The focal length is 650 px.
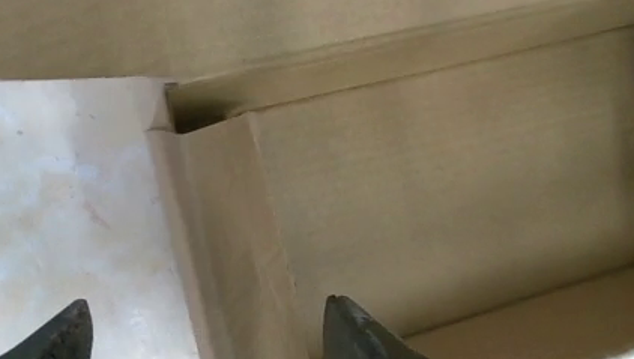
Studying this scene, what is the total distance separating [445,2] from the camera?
0.152 metres

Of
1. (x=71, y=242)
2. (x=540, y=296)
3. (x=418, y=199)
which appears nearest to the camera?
(x=71, y=242)

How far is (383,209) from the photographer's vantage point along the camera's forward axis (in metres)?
0.226

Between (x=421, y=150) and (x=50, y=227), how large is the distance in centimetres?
12.5

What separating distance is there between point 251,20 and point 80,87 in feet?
0.294

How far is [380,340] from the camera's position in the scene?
120 millimetres

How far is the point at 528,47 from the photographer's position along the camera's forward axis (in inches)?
8.88

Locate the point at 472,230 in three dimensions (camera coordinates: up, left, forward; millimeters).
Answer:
(-18, -53, 238)

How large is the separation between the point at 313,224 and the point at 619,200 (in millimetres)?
118

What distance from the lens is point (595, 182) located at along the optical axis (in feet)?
0.828

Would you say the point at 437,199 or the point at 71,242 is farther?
the point at 437,199

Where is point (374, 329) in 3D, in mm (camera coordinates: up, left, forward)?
(-29, -11, 126)

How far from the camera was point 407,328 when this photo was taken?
236 mm

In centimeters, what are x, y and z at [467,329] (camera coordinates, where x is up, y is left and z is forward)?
(-5.3, -5.2, 23.7)

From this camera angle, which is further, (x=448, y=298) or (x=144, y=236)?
(x=448, y=298)

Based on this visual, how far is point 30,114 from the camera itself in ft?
0.628

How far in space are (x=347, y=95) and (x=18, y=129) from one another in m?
0.104

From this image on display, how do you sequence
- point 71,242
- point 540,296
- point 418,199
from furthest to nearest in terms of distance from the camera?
point 540,296 → point 418,199 → point 71,242

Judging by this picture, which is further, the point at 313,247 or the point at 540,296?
the point at 540,296

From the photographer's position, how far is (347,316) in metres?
0.134

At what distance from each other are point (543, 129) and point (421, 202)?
0.050 metres

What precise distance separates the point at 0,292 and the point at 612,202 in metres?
0.219

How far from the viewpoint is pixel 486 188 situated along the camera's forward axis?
23.8 centimetres
